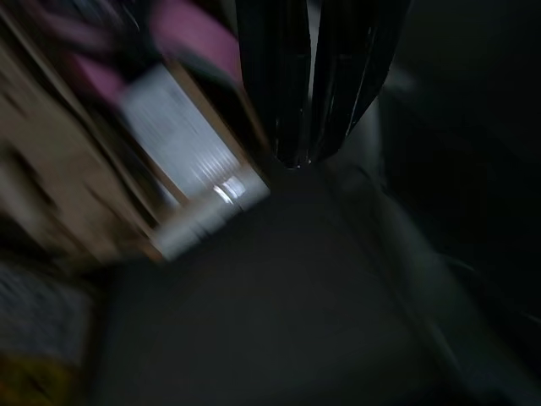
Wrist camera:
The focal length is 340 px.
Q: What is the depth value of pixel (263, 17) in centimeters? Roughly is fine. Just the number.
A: 6
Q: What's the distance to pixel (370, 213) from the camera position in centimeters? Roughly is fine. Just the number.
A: 80
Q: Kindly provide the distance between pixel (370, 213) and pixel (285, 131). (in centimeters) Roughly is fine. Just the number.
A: 76
